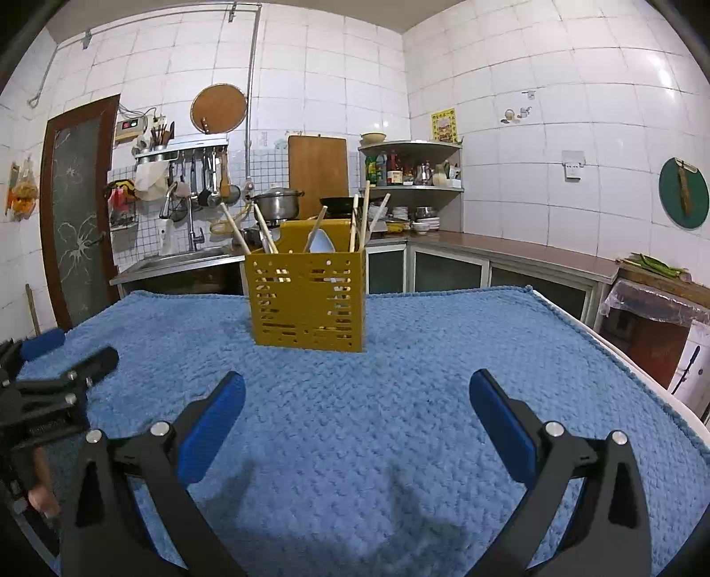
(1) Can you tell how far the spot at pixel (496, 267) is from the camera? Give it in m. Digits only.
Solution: 1.043
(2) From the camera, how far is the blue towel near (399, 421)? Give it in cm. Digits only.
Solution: 22.5
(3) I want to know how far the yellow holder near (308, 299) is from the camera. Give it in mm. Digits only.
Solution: 336
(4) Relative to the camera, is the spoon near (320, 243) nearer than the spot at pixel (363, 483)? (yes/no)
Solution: No
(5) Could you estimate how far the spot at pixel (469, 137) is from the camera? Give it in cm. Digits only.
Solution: 156.2
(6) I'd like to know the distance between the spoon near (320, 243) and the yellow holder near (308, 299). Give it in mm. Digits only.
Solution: 87
